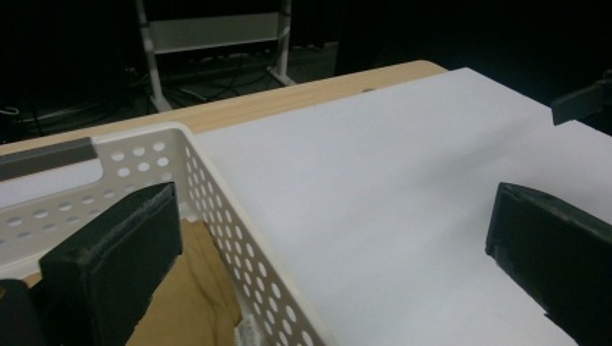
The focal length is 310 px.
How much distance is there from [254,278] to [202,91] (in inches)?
67.10

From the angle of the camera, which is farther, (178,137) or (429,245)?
(429,245)

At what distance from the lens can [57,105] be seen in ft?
4.858

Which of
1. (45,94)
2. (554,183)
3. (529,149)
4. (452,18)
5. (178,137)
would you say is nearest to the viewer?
(178,137)

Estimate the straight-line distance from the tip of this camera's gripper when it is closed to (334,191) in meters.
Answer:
0.225

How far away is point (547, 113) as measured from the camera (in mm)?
540

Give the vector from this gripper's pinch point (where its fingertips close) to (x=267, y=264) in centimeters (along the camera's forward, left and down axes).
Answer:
(5.7, 3.0, 4.2)

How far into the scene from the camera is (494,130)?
47.5 cm

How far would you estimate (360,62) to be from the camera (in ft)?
5.451

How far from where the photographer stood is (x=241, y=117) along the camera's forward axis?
17.85 inches

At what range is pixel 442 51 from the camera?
125.0 cm

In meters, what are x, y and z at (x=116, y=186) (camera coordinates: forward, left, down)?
(0.245, 0.150, 0.011)

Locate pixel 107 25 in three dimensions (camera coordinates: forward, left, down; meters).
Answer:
(1.120, 0.716, -0.534)

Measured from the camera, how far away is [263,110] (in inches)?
18.73

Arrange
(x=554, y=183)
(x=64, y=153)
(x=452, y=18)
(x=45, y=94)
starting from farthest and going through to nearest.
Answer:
(x=45, y=94)
(x=452, y=18)
(x=554, y=183)
(x=64, y=153)

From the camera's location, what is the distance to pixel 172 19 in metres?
1.444

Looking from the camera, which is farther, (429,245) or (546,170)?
(546,170)

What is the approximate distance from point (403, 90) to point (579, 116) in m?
0.280

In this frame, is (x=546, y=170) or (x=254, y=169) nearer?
(x=254, y=169)

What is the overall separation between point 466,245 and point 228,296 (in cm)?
22.8

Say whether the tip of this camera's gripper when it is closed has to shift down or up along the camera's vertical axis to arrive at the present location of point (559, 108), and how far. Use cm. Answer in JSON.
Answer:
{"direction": "up", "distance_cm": 6.7}

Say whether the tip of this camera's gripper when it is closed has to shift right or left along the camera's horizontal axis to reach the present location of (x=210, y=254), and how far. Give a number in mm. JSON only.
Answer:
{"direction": "left", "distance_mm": 84}

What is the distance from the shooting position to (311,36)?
93.08 inches

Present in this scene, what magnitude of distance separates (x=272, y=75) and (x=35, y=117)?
1206 mm

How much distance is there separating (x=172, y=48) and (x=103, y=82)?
375 millimetres

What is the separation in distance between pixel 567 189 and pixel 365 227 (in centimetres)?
28.2

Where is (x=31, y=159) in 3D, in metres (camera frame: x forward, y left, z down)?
(0.203, 0.180, -0.009)
